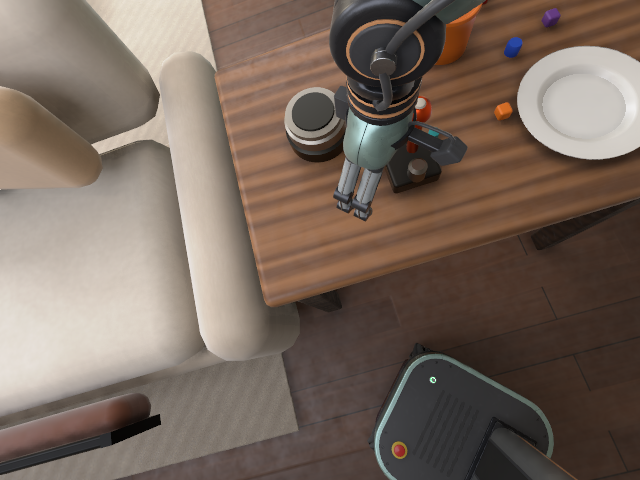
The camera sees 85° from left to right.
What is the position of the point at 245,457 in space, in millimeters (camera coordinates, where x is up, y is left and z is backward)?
(-863, 296, -1385)

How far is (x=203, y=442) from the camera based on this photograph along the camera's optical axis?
1.409m

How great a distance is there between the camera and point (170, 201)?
1121 mm

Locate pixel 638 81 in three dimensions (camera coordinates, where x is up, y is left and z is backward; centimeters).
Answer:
(31.5, -63.4, -69.4)

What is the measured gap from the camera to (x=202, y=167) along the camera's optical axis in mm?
915

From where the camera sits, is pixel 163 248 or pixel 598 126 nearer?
pixel 598 126

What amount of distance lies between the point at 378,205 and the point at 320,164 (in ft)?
0.537

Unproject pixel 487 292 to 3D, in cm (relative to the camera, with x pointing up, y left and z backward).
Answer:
(-20.9, -66.6, -138.9)

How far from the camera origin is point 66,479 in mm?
1464

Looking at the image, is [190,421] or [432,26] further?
[190,421]

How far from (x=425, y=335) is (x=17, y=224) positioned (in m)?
1.491

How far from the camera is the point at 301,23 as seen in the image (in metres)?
1.887

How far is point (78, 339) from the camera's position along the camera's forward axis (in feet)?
3.276

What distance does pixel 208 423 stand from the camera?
1424 mm

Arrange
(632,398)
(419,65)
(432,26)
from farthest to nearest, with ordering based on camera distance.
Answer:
(632,398), (419,65), (432,26)

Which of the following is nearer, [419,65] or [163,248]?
[419,65]

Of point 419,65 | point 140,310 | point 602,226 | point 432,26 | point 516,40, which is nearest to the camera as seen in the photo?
point 432,26

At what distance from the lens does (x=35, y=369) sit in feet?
3.287

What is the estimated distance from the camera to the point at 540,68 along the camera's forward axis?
2.411 feet

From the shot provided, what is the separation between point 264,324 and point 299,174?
0.366 metres

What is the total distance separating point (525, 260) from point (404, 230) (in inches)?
37.12

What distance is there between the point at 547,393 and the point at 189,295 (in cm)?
129.8

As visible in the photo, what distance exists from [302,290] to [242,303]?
0.581ft
